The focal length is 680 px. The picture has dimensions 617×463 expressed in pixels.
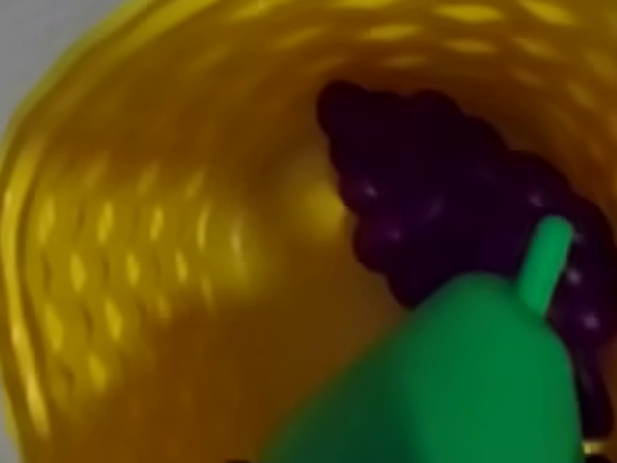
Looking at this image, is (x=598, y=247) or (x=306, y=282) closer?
(x=598, y=247)

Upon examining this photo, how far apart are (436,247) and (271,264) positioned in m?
0.07

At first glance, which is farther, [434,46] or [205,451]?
[205,451]

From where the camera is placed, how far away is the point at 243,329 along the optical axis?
0.781 feet

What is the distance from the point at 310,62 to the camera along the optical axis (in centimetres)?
19.6

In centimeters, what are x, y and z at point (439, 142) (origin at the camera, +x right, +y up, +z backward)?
(3.9, 2.7, -19.8)

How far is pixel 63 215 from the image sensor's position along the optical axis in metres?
0.19

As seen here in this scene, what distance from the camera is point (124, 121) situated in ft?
0.63

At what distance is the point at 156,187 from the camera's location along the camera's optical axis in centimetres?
21.4

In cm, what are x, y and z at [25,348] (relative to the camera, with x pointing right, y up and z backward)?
(-8.0, -3.1, -17.5)

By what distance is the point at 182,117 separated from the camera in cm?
20.2

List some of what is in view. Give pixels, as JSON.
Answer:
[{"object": "green toy pear", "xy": [423, 451]}]

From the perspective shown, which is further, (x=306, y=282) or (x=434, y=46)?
(x=306, y=282)

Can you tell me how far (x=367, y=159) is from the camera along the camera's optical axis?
20.4cm

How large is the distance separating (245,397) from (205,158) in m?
0.09

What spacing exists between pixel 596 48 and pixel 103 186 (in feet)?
0.47

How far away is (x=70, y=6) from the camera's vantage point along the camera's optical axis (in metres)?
0.31

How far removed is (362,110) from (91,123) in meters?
0.08
